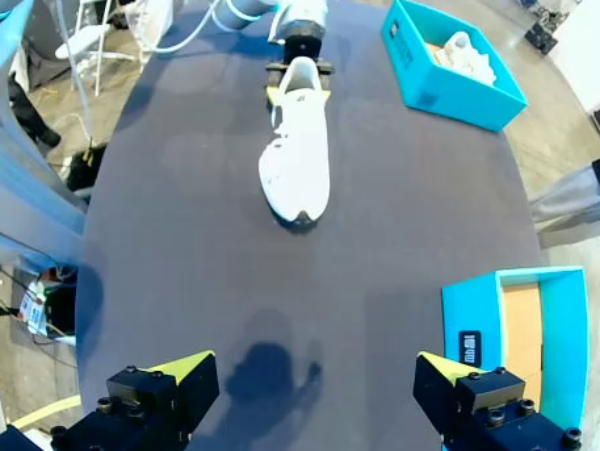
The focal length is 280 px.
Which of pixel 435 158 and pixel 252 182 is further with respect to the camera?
pixel 435 158

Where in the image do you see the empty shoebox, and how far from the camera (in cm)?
[510, 328], 40.2 cm

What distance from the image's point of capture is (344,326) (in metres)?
0.39

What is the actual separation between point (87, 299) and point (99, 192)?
19.9cm

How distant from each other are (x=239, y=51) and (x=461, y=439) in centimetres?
75.6

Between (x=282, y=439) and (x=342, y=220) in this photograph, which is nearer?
(x=282, y=439)

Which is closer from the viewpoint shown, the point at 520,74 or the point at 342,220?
the point at 342,220

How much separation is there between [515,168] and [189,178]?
0.76m

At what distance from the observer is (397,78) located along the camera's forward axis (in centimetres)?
59.8

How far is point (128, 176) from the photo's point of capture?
0.44 metres

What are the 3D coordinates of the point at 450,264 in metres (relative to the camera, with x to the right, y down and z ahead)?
(0.271, 0.066, 0.442)

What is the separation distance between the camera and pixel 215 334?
0.37 m

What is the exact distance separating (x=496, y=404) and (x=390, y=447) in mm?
409

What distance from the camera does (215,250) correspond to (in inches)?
16.25

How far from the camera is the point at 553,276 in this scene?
36.9cm

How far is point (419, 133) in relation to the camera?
1.768ft

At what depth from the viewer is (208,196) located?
0.44 m

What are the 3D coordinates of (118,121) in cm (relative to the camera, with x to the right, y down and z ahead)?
(-40.0, -24.0, 48.6)
